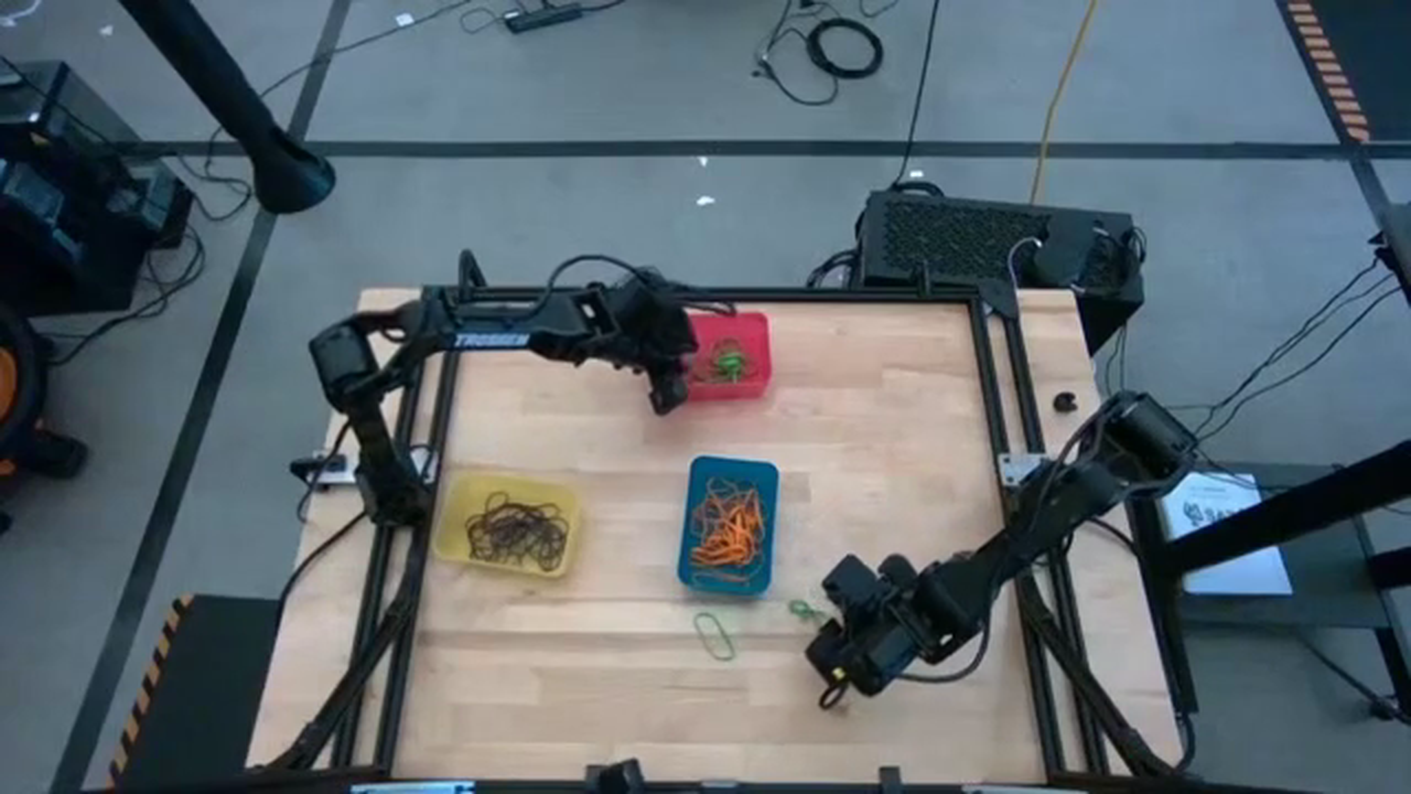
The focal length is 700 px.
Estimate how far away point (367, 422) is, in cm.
78.5
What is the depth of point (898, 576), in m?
0.895
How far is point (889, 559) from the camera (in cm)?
91.5
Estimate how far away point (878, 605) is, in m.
0.821
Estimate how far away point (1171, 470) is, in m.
0.654
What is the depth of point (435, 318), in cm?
72.2
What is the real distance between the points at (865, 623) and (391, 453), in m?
0.612
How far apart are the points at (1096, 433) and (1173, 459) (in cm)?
6.9
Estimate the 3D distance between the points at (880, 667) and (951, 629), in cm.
8.1
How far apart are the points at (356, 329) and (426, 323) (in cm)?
7.7
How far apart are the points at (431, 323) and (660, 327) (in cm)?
32.2
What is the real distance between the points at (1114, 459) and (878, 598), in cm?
30.1
